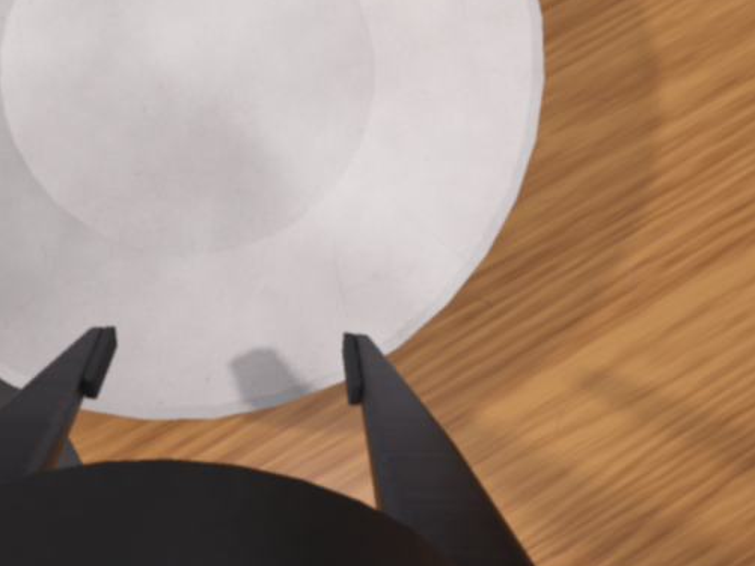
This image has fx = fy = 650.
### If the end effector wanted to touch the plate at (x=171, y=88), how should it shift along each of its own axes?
20 millimetres to the left, 41 millimetres up and 61 millimetres forward

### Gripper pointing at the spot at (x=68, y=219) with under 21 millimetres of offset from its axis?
no

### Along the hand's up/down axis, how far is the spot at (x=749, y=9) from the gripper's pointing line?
59 millimetres up

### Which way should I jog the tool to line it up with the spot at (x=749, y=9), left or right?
right

